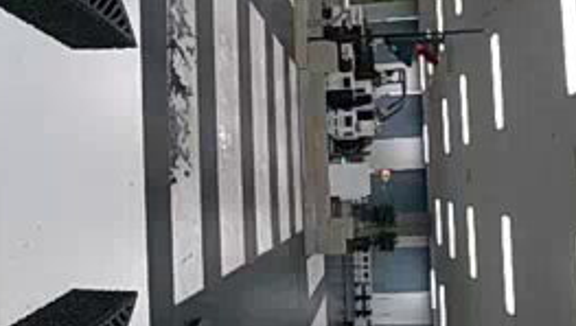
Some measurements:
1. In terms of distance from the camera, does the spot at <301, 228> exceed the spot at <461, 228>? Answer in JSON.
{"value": false}
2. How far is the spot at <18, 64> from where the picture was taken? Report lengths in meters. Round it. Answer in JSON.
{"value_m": 0.4}
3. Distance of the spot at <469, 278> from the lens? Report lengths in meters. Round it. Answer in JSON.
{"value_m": 8.5}
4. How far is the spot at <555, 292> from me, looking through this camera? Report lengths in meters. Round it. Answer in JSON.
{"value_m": 4.4}
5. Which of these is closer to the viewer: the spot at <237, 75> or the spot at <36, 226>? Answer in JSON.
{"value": "spot at <36, 226>"}
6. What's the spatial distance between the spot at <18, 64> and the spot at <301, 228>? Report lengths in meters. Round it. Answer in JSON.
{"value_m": 6.0}
